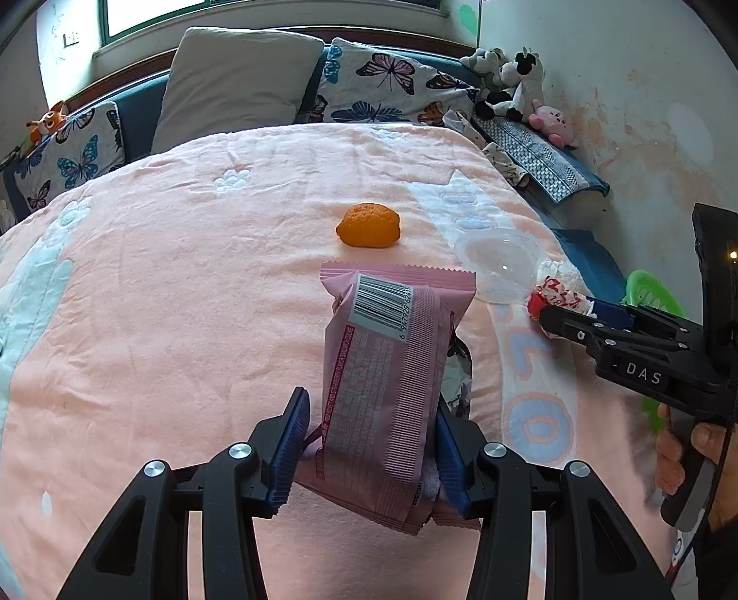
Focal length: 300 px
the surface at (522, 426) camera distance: 0.161 m
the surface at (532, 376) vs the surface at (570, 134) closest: the surface at (532, 376)
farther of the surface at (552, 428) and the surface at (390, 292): the surface at (552, 428)
